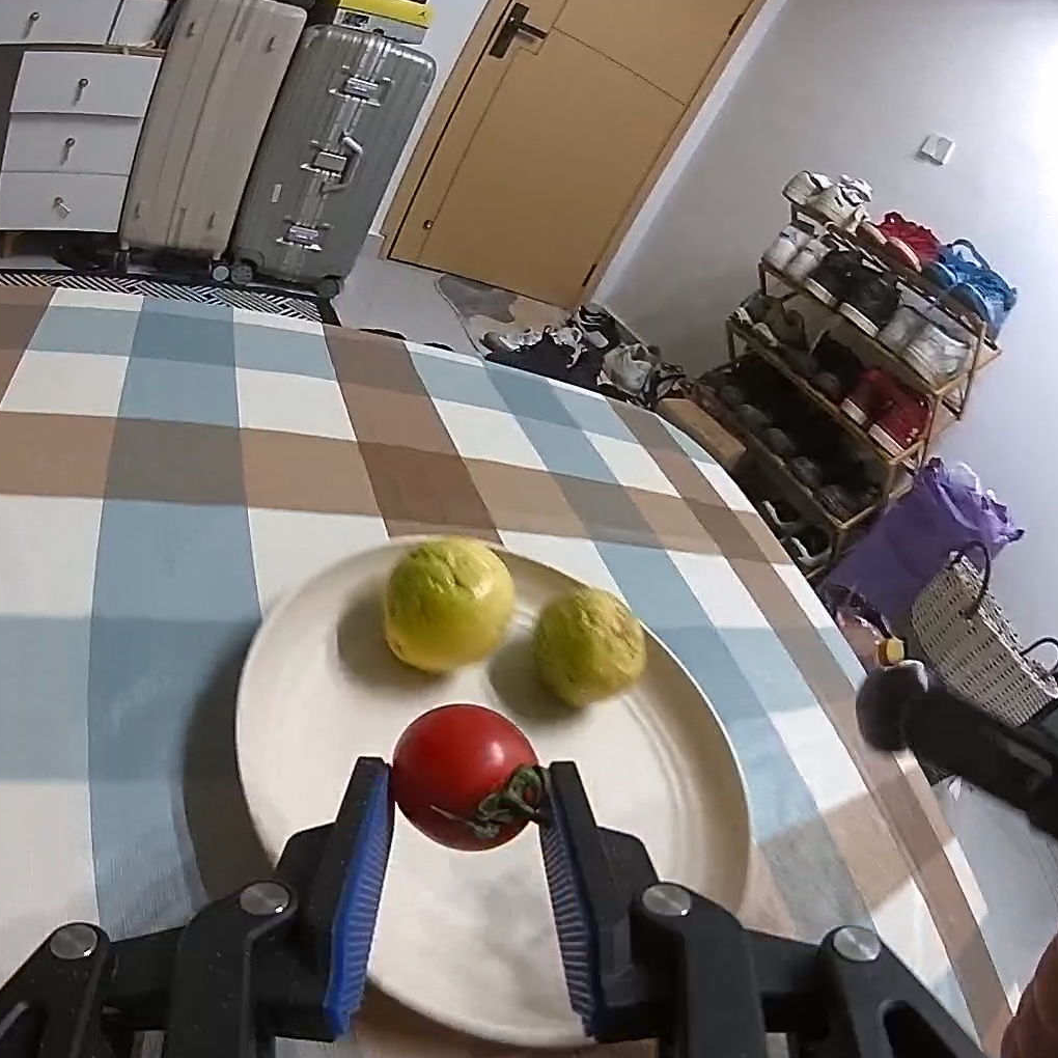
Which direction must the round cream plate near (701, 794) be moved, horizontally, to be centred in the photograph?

left

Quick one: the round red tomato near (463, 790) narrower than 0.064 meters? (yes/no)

yes

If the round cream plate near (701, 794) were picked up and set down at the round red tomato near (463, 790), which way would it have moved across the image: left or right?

left

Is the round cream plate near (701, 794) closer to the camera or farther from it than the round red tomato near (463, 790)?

farther

